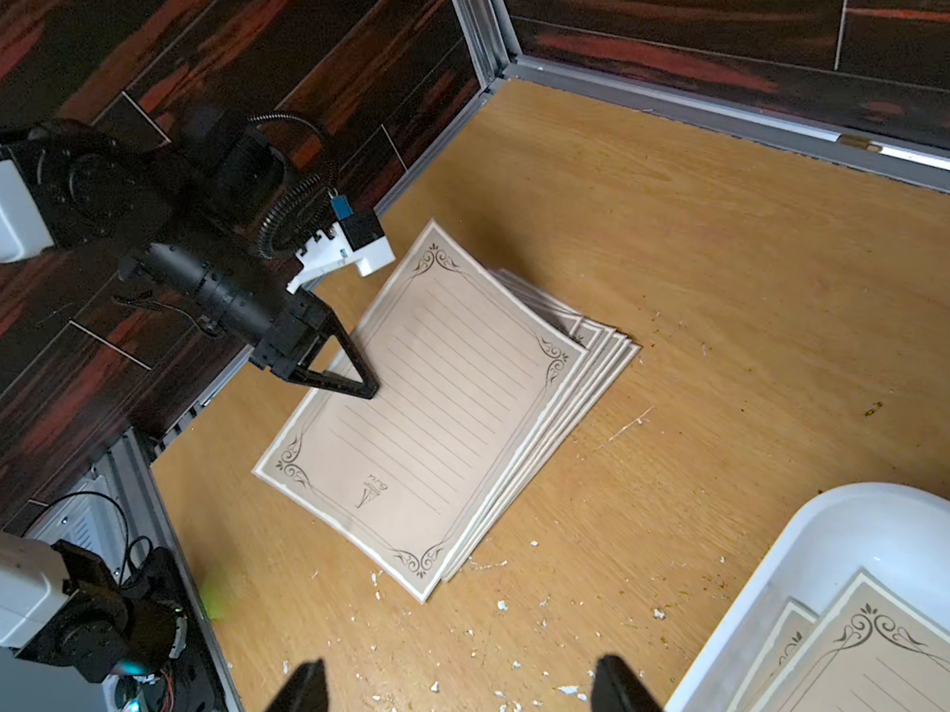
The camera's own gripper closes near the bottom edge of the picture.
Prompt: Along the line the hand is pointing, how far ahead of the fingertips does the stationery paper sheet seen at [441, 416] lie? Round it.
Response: 37 centimetres

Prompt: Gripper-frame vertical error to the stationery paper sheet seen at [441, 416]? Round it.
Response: down 15 centimetres

